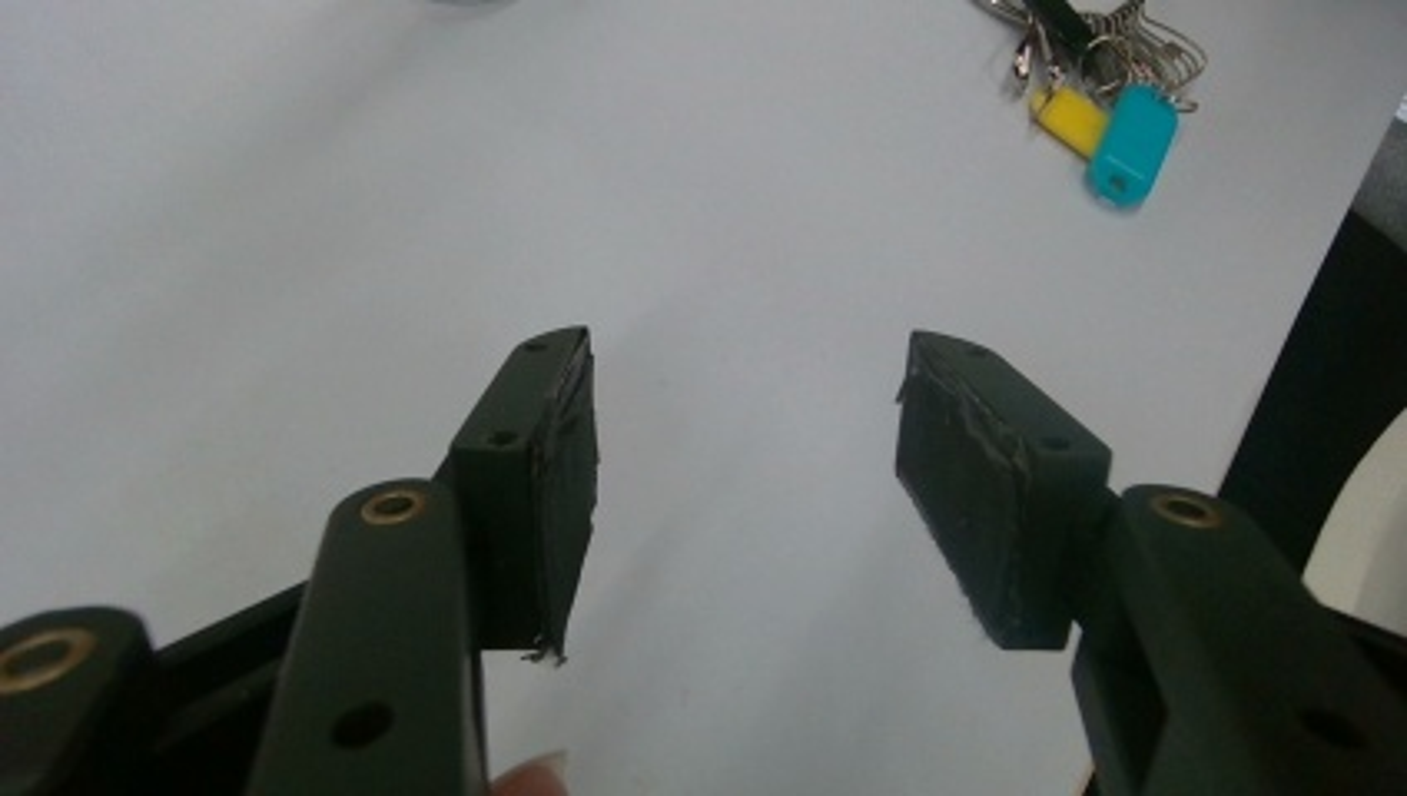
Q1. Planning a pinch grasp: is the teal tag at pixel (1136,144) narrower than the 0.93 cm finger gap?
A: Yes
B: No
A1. B: No

